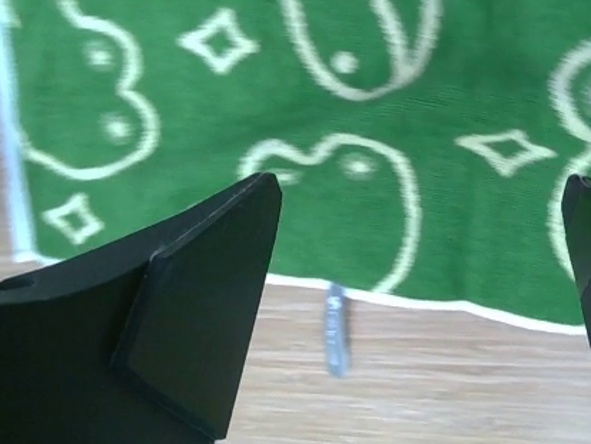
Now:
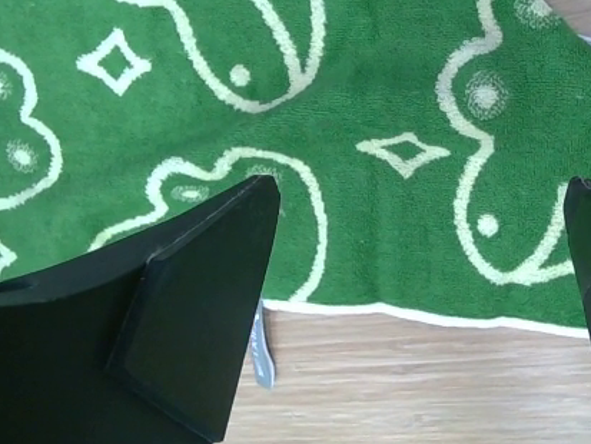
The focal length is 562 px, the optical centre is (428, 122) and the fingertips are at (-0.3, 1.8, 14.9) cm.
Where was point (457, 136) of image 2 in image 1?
[567, 137]
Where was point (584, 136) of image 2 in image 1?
out of view
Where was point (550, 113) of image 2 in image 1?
out of view
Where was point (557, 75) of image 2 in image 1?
out of view
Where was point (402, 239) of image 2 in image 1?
[494, 238]
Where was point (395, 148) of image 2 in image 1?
[497, 145]
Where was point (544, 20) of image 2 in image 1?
out of view
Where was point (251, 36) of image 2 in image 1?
[359, 24]
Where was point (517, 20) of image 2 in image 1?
out of view
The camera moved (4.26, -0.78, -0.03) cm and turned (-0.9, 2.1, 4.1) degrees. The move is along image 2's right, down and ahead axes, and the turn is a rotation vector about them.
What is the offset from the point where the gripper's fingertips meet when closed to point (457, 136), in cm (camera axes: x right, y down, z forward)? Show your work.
Same point in image 1: (567, 137)
Lens distortion: small
Without the rotation = (567, 137) rotated by (0.9, -2.1, -4.1) degrees = (546, 119)
Disparity in x = 546 - 457 = 89 px
Pixels from centre = 546 - 428 = 118 px
Depth = (focal length × move right - pixels from centre × move ahead) / disparity = (562 × 4.26 - 118 × (-0.03)) / 89 = (2394.12 - (-3.54)) / 89 = 2397.66 / 89 = 26.9 cm
Right of the camera = (x - centre x) × depth / focal length = (457 - 428) × 26.9 / 562 = 1.4 cm
Down from the camera = (y - centre y) × depth / focal length = (136 - 122) × 26.9 / 562 = 0.7 cm
From the fingertips = (right, down, depth) - fingertips = (1.4, 0.7, 26.9) - (-0.3, 1.8, 14.9) = (1.7, -1.1, 12.0) cm
If I closed now, would that point be between the fingertips? no
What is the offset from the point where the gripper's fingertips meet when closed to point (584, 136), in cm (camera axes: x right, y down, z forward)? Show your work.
Same point in image 1: out of view, so can't triangulate
Estimated depth ≈ 26.0 cm
Right of the camera = (x - centre x) × depth / focal length = (584 - 428) × 26.0 / 562 = 7.2 cm
Down from the camera = (y - centre y) × depth / focal length = (136 - 122) × 26.0 / 562 = 0.6 cm
From the fingertips = (right, down, depth) - fingertips = (7.2, 0.6, 26.0) - (-0.3, 1.8, 14.9) = (7.5, -1.2, 11.1) cm
If I closed now, would that point be between the fingertips? no
